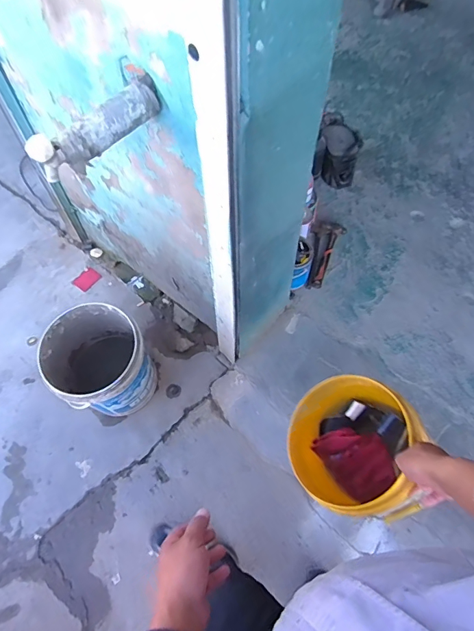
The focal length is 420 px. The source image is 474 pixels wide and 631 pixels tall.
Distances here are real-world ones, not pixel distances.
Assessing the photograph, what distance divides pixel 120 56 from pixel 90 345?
889mm

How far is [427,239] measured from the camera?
71.98 inches

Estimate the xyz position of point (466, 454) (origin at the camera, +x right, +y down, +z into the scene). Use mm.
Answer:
(745, 450, 1350)

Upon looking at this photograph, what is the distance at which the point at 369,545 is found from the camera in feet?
4.16

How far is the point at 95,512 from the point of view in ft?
4.53

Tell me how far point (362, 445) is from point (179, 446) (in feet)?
2.45

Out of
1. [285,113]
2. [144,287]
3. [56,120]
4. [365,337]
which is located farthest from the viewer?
[144,287]

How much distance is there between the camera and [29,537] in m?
1.35

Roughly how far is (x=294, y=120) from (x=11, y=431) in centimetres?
140.5

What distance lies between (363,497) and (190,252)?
80.1cm

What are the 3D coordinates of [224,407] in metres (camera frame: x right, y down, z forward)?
(-0.046, 0.334, 1.510)

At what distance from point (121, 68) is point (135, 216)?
0.53m

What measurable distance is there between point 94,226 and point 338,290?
102.2 centimetres

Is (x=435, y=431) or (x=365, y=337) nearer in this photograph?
(x=435, y=431)

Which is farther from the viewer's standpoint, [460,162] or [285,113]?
[460,162]

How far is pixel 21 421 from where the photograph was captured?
1.52 metres

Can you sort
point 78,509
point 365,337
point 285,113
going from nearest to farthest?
point 285,113 < point 78,509 < point 365,337

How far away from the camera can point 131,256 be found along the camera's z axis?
1653 mm

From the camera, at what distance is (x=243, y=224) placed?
93.1 centimetres

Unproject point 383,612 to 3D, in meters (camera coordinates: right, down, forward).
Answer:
(0.104, 0.212, 0.296)

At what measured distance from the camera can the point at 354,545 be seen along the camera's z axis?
1279 millimetres

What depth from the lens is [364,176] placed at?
2.00m

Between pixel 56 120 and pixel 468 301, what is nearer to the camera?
pixel 56 120
